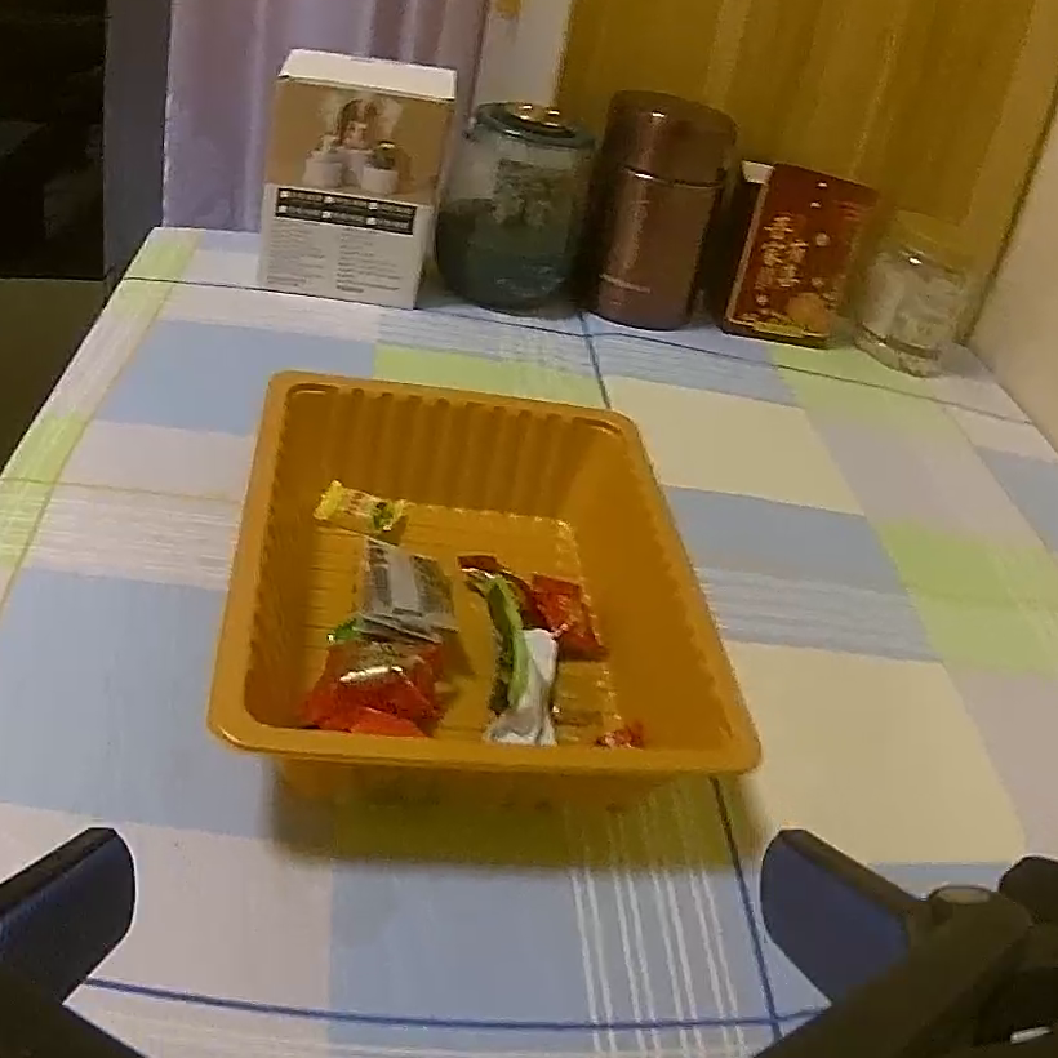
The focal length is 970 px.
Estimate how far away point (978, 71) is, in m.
0.725
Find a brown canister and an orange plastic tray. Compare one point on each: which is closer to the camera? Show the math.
Brown canister: pixel (665, 156), depth: about 71.6 cm
Orange plastic tray: pixel (542, 488), depth: about 56.8 cm
Compare the depths: 56.8 < 71.6
Answer: orange plastic tray
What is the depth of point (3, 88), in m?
0.776
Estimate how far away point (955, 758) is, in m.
0.469
